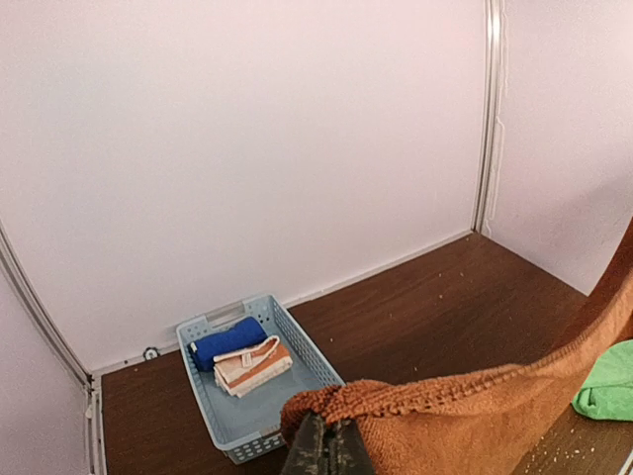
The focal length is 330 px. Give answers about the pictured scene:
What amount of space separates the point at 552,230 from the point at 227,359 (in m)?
0.875

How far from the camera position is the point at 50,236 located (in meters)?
0.458

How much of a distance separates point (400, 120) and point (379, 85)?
0.100 meters

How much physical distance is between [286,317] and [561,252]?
0.758 metres

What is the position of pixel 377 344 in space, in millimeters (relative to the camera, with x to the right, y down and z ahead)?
(103, 192, 632)

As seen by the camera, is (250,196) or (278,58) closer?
(278,58)

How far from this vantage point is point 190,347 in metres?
0.578

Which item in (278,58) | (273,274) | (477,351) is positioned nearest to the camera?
(278,58)

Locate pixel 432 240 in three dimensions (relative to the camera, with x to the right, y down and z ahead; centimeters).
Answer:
(31.6, -1.9, 93.9)

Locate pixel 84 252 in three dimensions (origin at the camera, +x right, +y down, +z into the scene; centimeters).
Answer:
(-44.3, 1.0, 50.4)

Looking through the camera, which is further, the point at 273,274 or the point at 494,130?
the point at 494,130

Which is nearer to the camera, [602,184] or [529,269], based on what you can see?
[602,184]

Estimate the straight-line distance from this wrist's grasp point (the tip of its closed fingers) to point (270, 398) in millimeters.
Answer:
498

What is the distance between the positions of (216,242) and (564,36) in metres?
0.948

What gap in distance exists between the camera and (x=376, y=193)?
0.769 m

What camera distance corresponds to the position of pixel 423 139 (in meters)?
0.772

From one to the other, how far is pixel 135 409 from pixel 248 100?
0.611m

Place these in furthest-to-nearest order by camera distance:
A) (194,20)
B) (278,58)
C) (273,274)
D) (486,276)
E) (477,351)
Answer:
(486,276) → (273,274) → (477,351) → (278,58) → (194,20)

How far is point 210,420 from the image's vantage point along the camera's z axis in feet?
1.403

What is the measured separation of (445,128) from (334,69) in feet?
1.171

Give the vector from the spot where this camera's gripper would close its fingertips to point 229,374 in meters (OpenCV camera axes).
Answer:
(-0.163, 0.163, 0.430)

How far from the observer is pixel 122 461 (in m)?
0.411

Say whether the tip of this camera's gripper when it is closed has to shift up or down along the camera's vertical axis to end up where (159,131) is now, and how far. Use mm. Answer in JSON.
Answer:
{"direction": "up", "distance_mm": 251}

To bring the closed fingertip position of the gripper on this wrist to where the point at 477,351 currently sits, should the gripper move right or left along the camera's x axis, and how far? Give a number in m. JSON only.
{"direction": "right", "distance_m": 0.299}

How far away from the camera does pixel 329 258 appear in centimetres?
78.0

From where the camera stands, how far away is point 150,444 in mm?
448

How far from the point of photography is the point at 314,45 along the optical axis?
21.79 inches
